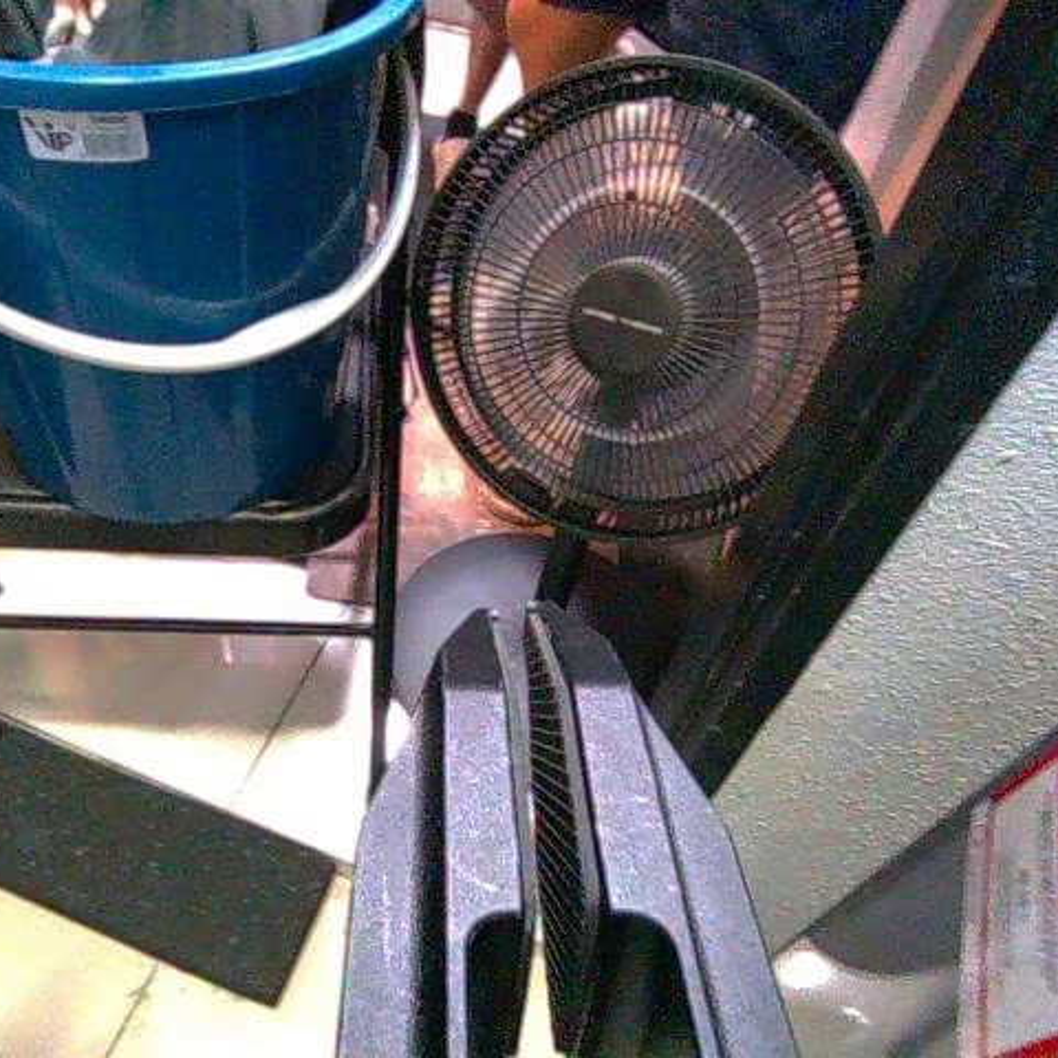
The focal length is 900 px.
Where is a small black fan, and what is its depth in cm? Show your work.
Location: (646, 252)
Endpoints: (518, 504), (734, 72)
Size in the image = √((734 - 518)² + (504 - 72)²) = 483 px
True size ≈ 32.4 cm
Depth = focal length × true size / size in the image = 900 × 32.4 / 483 = 60.4 cm
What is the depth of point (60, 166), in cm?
36.9
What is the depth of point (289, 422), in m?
0.55
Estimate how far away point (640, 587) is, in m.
0.97
